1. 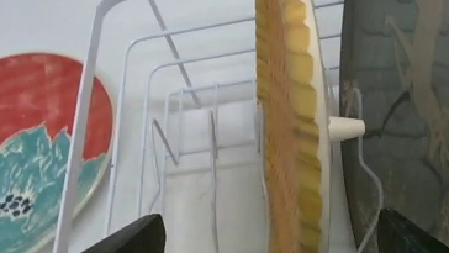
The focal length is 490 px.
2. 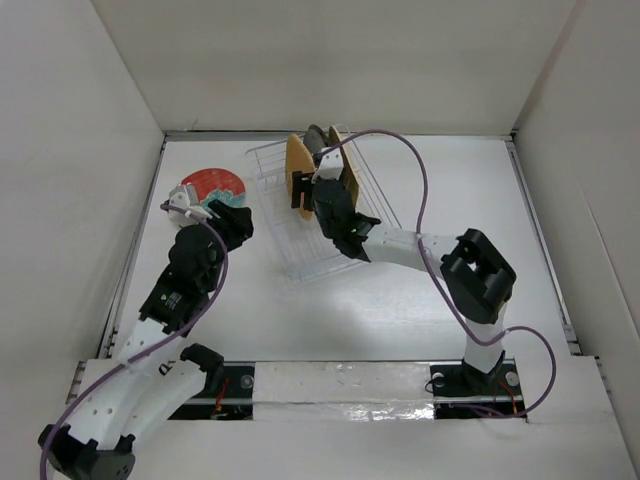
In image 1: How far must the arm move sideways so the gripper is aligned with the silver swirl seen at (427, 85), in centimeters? 6.3 to the right
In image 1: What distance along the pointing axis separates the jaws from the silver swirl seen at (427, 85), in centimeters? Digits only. 7.2
